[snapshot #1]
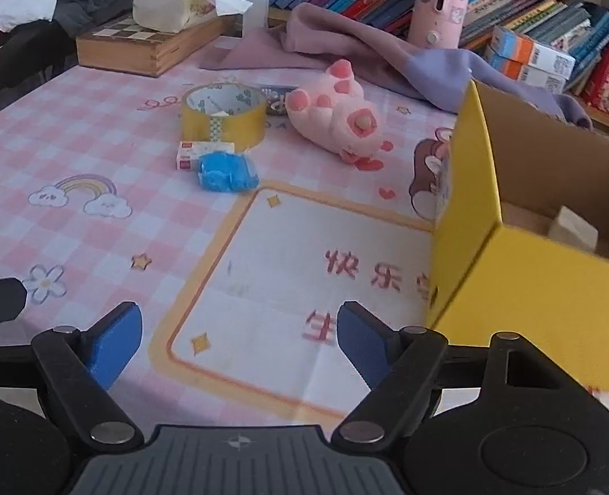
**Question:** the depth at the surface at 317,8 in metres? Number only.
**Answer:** 0.571

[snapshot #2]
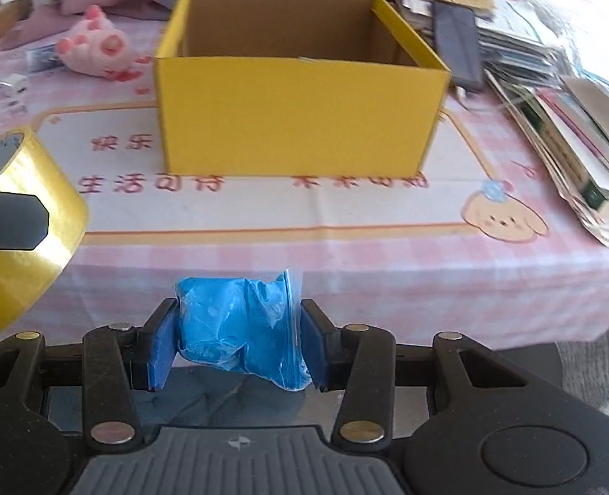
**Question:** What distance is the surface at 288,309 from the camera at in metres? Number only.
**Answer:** 0.132

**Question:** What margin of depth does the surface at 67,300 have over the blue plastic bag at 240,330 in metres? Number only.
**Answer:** 0.190

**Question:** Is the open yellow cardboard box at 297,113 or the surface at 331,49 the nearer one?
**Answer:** open yellow cardboard box at 297,113

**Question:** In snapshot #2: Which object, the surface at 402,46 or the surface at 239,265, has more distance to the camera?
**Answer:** surface at 402,46

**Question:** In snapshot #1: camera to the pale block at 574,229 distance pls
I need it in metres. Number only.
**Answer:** 0.369

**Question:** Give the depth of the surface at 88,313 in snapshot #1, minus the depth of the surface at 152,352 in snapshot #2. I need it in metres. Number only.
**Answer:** 0.169

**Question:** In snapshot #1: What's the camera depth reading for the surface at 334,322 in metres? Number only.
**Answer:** 0.296

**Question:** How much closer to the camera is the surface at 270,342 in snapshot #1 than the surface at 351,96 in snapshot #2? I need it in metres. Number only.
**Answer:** 0.048

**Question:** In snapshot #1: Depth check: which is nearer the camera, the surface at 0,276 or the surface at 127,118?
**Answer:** surface at 0,276

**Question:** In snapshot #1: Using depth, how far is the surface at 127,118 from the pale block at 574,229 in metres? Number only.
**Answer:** 0.503

